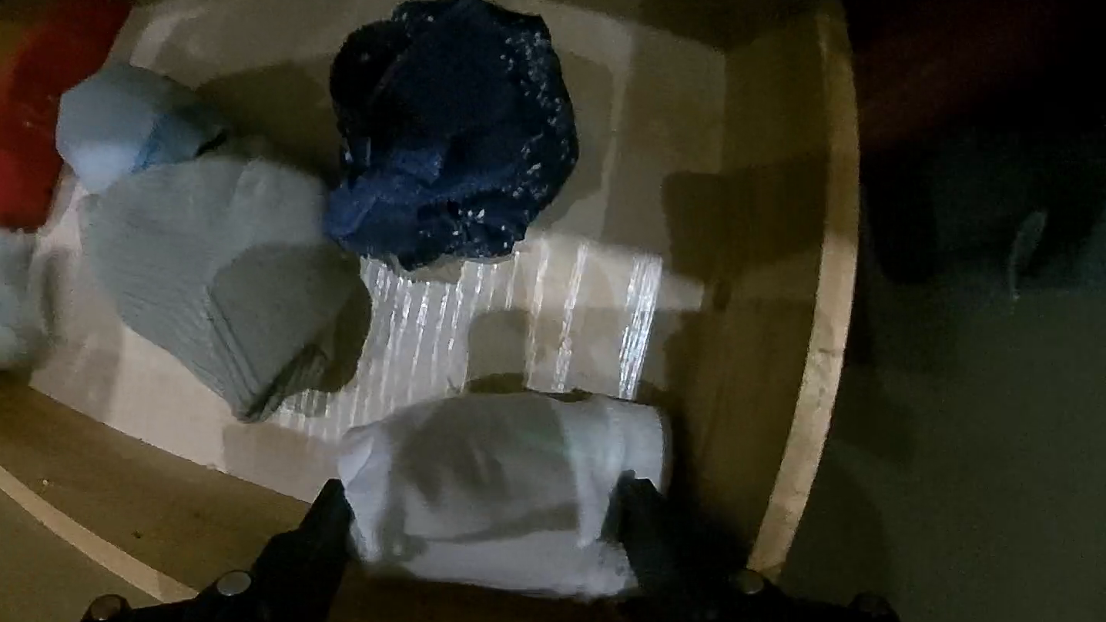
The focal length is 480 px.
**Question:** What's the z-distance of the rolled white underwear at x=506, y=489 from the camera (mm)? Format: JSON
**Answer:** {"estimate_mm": 104}

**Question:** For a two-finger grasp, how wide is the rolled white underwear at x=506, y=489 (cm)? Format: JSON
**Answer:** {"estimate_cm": 6.4}

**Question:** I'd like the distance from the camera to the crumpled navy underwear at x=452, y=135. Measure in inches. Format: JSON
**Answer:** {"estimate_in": 3.8}

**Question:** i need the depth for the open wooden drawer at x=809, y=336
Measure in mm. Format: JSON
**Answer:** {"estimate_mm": 83}

